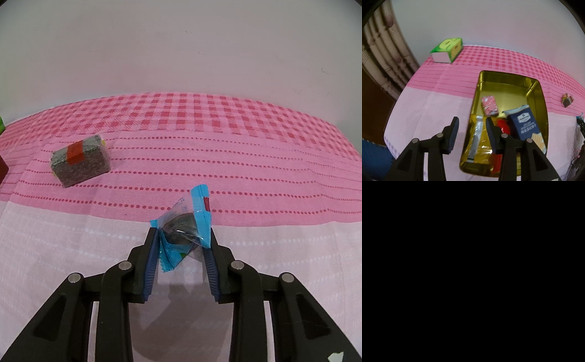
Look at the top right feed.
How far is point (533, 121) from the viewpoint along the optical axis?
129mm

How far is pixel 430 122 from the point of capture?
0.206 meters

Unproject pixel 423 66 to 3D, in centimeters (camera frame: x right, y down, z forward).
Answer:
(-23.1, -14.1, 34.1)

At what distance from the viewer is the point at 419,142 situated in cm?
6.2

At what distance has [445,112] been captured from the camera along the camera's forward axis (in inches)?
8.61

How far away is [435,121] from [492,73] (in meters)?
0.199

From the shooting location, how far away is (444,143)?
0.070m

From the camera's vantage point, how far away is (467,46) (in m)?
0.389

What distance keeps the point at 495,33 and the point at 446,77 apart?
30.0 cm

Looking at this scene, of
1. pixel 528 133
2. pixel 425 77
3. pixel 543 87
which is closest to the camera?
pixel 528 133

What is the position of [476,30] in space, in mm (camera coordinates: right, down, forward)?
(23, -314, 317)

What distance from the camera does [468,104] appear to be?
22.6cm

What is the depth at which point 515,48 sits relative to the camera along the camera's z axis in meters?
0.332

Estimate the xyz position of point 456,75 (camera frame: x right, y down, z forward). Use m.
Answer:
(-0.054, -0.069, 0.283)

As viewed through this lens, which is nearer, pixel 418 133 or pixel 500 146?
pixel 500 146

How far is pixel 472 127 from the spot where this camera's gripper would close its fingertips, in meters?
0.029

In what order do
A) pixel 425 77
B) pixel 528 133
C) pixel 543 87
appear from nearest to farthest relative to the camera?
pixel 528 133
pixel 543 87
pixel 425 77

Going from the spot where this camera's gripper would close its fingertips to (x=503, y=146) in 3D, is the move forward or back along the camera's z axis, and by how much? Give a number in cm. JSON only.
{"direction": "back", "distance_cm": 6.5}

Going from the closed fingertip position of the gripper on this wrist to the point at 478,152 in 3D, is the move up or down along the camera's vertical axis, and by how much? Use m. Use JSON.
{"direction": "down", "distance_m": 0.067}

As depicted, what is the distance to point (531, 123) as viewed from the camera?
0.417 ft

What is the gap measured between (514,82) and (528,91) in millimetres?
61

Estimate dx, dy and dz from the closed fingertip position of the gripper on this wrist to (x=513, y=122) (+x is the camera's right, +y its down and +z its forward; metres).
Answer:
(0.075, 0.012, 0.004)

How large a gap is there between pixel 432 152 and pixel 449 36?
1.674ft

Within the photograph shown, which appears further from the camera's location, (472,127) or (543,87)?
(543,87)

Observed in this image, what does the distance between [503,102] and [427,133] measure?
21.8 centimetres

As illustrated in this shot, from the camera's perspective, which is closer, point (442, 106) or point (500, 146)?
point (500, 146)

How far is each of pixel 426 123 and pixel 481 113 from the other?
154 mm
